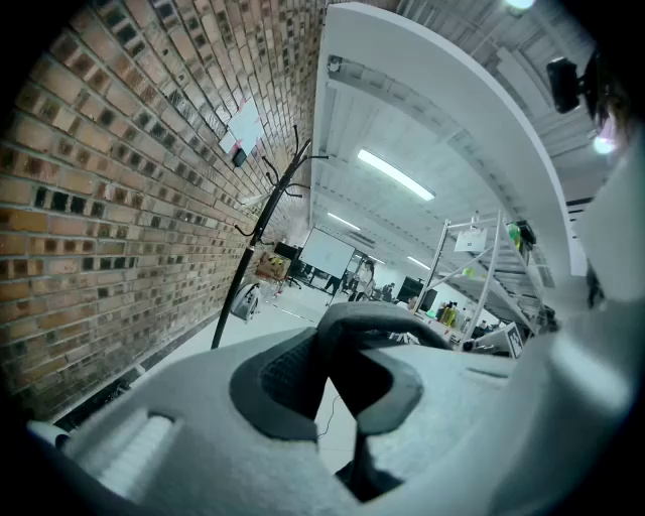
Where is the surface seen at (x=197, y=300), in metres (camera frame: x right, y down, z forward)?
(-0.954, 0.345, 0.955)

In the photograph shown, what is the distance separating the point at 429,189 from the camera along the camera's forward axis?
1634 millimetres

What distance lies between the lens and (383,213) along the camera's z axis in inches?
149.41

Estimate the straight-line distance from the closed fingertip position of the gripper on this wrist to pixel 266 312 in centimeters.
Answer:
235.4

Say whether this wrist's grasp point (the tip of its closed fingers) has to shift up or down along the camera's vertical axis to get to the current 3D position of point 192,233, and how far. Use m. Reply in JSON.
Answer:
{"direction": "up", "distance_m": 0.178}

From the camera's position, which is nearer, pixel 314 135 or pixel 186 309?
pixel 186 309

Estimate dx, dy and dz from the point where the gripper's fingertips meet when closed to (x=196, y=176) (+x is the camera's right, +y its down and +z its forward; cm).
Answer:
(-57.8, -41.4, 42.1)

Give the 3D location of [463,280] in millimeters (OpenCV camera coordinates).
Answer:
(1249, 218, 1050)

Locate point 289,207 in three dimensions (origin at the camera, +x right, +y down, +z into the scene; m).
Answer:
(-0.523, -0.811, 2.426)

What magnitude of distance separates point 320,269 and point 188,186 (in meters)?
3.164

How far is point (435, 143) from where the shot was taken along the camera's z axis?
1306 mm

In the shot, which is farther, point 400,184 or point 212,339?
point 400,184

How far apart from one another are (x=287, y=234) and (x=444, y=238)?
2.868 m

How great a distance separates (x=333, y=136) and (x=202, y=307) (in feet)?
9.216

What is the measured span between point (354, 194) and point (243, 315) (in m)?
3.460

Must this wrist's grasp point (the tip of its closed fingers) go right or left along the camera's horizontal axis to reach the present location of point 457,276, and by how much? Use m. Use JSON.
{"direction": "right", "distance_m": 1.138}

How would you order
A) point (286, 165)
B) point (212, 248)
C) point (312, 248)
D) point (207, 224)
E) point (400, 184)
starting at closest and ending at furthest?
1. point (207, 224)
2. point (212, 248)
3. point (286, 165)
4. point (400, 184)
5. point (312, 248)

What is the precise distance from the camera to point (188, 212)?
0.592m

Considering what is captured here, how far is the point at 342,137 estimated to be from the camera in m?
2.005

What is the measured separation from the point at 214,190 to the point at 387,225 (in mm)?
4239

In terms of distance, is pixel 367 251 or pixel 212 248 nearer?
pixel 212 248

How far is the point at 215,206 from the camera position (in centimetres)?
76.5

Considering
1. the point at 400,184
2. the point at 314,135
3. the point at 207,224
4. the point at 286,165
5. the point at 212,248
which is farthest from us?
the point at 400,184

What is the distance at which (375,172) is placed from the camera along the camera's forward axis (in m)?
2.460

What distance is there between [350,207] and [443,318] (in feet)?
11.733

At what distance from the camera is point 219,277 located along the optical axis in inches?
46.85

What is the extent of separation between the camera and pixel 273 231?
86.51 inches
